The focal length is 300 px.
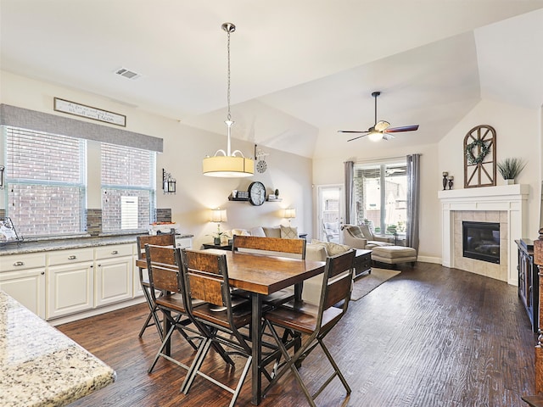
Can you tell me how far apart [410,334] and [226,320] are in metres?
2.22

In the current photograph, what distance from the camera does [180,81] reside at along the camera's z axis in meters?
3.67

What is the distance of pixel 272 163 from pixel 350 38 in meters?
4.77

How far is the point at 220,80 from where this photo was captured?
364 centimetres

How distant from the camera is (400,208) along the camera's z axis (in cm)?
766

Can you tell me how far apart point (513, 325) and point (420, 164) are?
4.57m

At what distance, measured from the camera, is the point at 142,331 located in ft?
10.0

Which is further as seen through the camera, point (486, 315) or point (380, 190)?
point (380, 190)

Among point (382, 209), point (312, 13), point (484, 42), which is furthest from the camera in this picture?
point (382, 209)

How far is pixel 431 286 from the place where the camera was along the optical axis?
512 centimetres

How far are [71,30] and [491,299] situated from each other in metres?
6.02

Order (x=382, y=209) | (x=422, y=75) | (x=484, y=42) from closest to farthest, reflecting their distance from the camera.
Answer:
1. (x=484, y=42)
2. (x=422, y=75)
3. (x=382, y=209)

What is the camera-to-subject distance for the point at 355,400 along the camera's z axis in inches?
83.7

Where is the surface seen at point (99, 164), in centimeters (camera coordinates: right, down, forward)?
(-240, -54, 418)

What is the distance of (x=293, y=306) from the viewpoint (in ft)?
7.72

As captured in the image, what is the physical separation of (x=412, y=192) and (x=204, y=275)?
21.4ft

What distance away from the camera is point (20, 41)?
2.81 m

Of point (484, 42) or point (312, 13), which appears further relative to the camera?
point (484, 42)

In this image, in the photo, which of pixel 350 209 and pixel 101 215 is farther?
pixel 350 209

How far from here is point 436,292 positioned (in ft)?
15.5

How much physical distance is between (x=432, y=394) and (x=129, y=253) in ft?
11.7

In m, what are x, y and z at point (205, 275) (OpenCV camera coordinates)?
(-0.47, 0.51, 2.12)

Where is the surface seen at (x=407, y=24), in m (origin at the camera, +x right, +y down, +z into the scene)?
(1.12, -1.48, 2.47)
